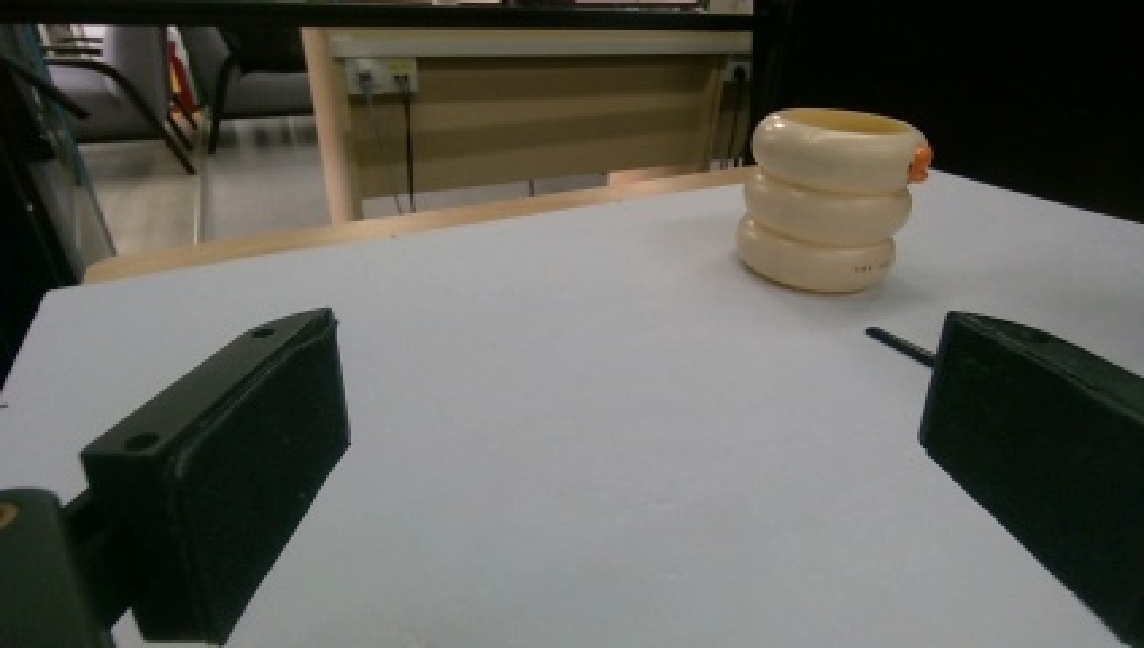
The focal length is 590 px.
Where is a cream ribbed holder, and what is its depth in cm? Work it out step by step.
Position in the image: (840, 157)
Opposite edges: (745, 186), (907, 213)
Size in pixels = sqrt((907 - 745)^2 + (213 - 186)^2) = 164 px
Real size ≈ 9.7 cm
Distance = focal length * real size / size in pixels = 590 * 9.7 / 164 = 34.9 cm
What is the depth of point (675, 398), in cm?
27.6
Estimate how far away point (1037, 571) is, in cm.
19.8
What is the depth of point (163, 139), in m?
2.88
